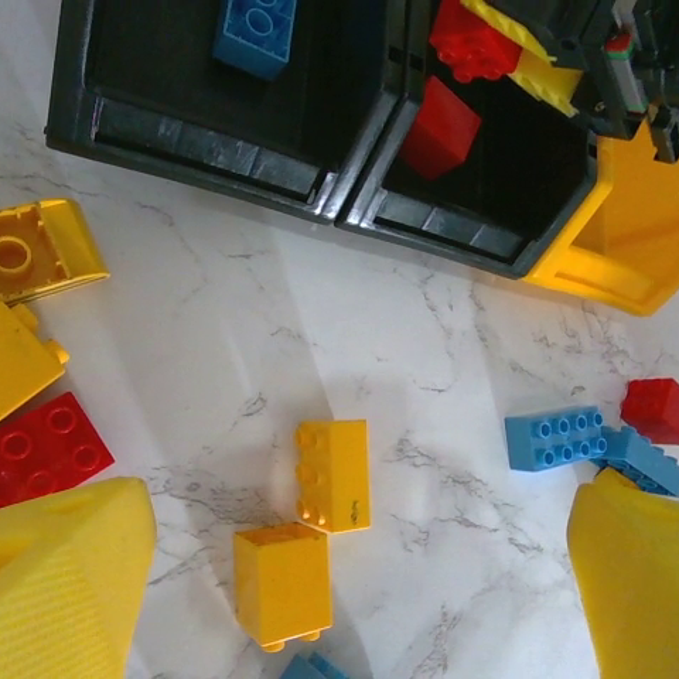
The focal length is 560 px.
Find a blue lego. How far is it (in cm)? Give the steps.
Pixel: (258, 28)
Opposite edges: (219, 32), (290, 41)
Size in the image = sqrt((290 - 219)^2 + (41 - 32)^2) = 72 px
Physical size: about 3.4 cm
Depth = focal length * physical size / size in the image = 560 * 3.4 / 72 = 26.4 cm
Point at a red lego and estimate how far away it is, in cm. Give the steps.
Pixel: (444, 129)
Opposite edges: (425, 177), (456, 95)
Size in the image = sqrt((456 - 425)^2 + (177 - 95)^2) = 88 px
Physical size: about 4.6 cm
Depth = focal length * physical size / size in the image = 560 * 4.6 / 88 = 29.3 cm
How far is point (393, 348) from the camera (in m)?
0.30
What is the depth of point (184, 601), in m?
0.23
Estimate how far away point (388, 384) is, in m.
0.30
